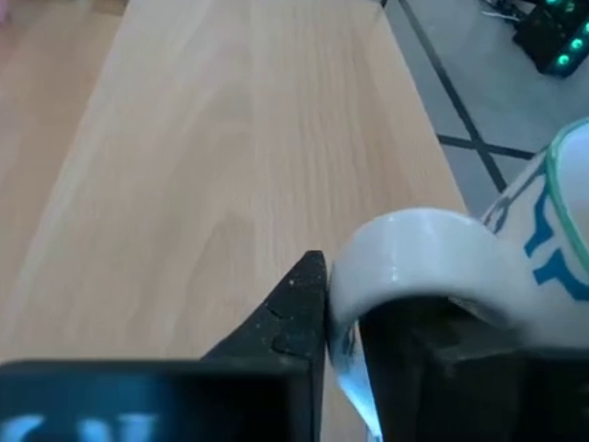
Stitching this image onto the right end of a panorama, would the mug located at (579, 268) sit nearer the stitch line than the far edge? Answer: no
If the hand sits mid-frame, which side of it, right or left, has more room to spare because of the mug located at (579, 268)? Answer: left
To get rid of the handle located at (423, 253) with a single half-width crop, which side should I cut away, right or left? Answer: right
